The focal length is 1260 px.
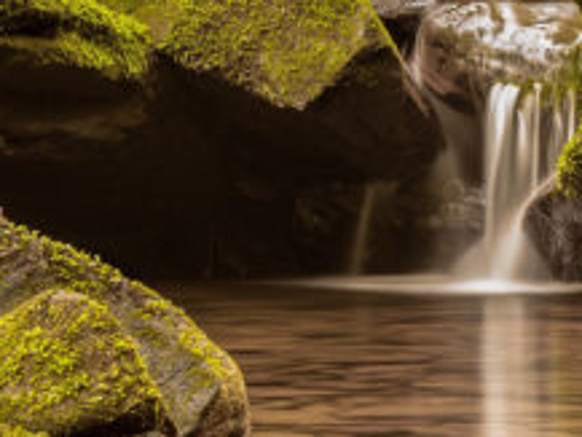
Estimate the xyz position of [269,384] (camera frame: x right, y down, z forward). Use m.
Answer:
(-0.12, 0.96, 7.35)

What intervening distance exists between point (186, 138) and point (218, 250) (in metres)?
3.39

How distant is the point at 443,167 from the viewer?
1644 cm

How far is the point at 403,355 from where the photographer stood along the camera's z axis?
8.70m

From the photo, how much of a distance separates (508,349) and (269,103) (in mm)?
5499

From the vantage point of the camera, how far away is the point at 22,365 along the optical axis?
4.47 meters

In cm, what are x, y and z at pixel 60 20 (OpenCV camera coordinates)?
(-214, -186, 1234)

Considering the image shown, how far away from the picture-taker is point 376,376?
300 inches

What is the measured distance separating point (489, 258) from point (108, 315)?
38.6ft

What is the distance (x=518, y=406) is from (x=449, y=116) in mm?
10010

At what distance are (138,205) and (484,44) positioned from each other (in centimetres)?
481

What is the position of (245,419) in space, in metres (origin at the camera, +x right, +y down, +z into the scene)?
(-0.18, 0.82, 5.15)

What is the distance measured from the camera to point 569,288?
1439cm

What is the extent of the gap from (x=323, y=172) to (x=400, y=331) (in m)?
6.33

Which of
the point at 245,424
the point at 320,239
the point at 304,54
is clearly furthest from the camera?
the point at 320,239

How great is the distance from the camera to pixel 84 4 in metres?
12.7

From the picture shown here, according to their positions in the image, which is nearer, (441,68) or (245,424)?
(245,424)

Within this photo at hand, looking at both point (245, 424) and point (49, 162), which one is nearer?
point (245, 424)

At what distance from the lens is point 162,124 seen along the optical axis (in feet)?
46.9

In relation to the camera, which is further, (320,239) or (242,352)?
(320,239)

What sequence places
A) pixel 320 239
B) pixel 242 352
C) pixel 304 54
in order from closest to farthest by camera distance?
pixel 242 352, pixel 304 54, pixel 320 239

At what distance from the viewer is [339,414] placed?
20.6ft

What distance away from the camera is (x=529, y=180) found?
15.1 meters
